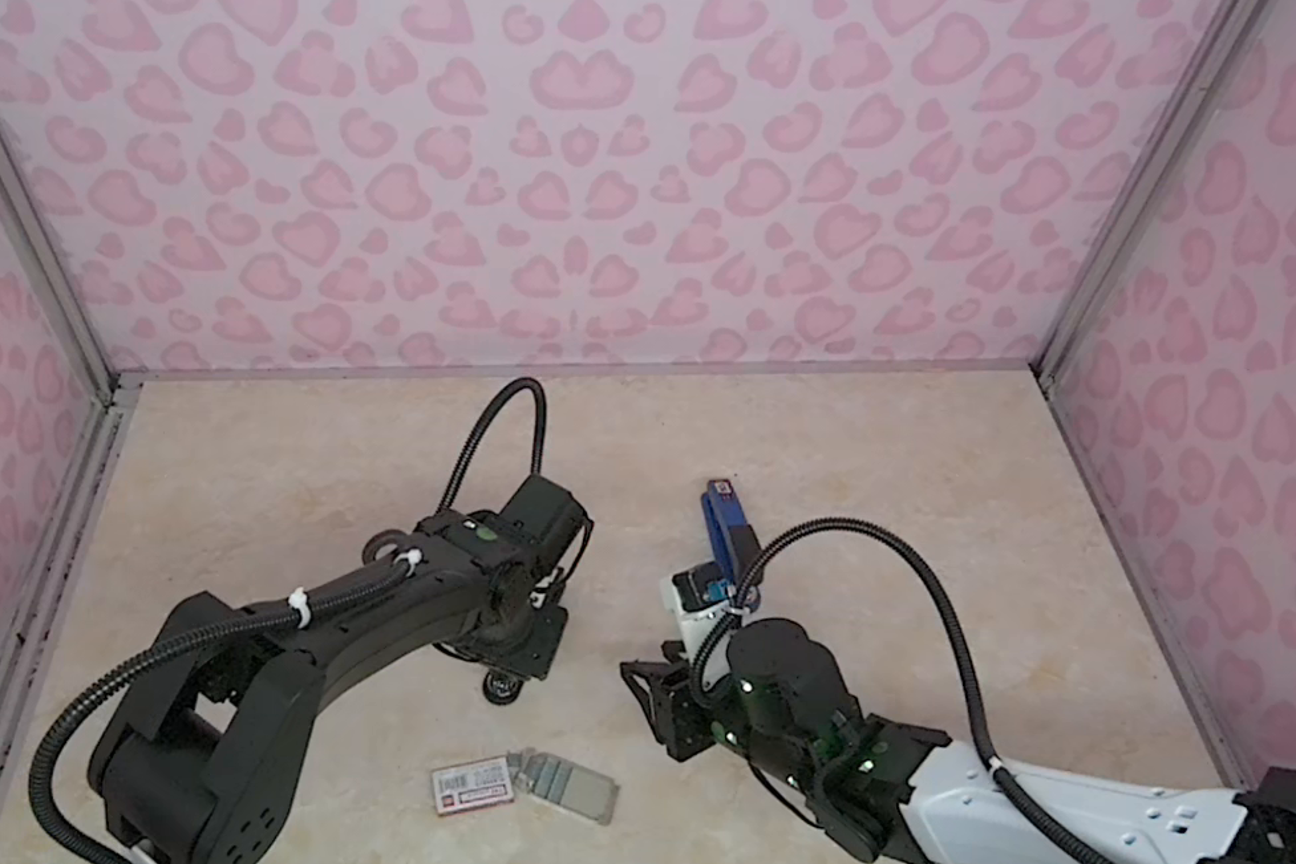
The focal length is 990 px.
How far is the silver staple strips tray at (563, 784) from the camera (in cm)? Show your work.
Actual span: about 10.7 cm
Opposite edges: (506, 765), (620, 802)
Apparent span = sqrt((620 - 506)^2 + (802 - 765)^2) = 120 px
Distance from the camera = focal length * actual span / apparent span = 990 * 10.7 / 120 = 88.3 cm
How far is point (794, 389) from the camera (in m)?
1.23
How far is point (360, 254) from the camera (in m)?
1.13
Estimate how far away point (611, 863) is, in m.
0.86
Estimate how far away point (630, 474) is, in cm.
113.4
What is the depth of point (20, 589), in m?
1.08
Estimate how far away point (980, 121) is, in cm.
102.1
